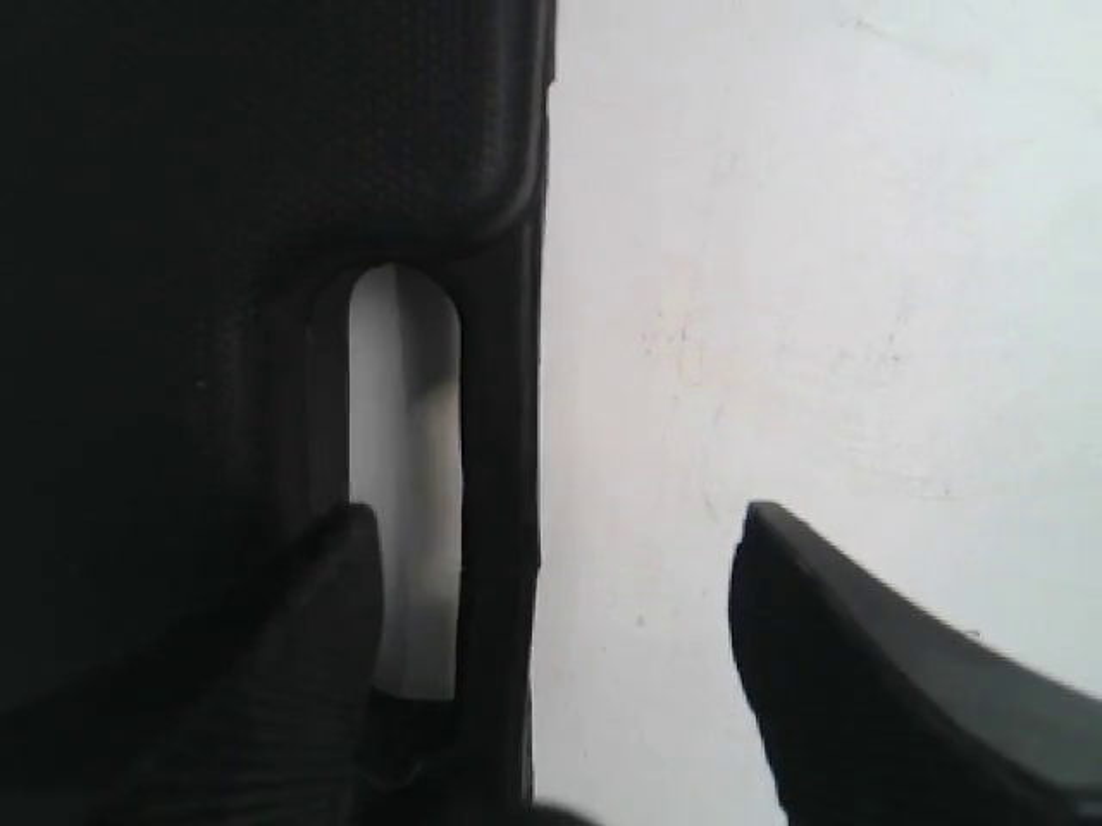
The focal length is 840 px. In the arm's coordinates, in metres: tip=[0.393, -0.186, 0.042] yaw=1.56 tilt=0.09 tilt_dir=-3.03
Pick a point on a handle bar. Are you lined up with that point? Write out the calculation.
Handle bar: at (495, 448)
Where the gripper would land: (558, 429)
Gap right in the image ≈ -0.011 m
Gap up in the image ≈ 0.014 m, ignoring height (the point only appears below the landing spot because of the viewpoint)
Image right, in the arm's axes = (cos(yaw), sin(yaw)) = (cos(1.56), sin(1.56)) = (0.011, 1.000)
Image up, in the arm's axes = (-sin(yaw), cos(yaw)) = (-1.000, 0.011)
Move = gap right * image right + gap up * image up = -0.011 * (0.011, 1.000) + 0.014 * (-1.000, 0.011) = (-0.014, -0.011) m
New position = tip + move = (0.393, -0.186) + (-0.014, -0.011) = (0.379, -0.197) m
Distance to move = sqrt((-0.014)^2 + (-0.011)^2) = 0.018 m
Lined up (within 0.02 m)? 0.018 < 0.02, so yes
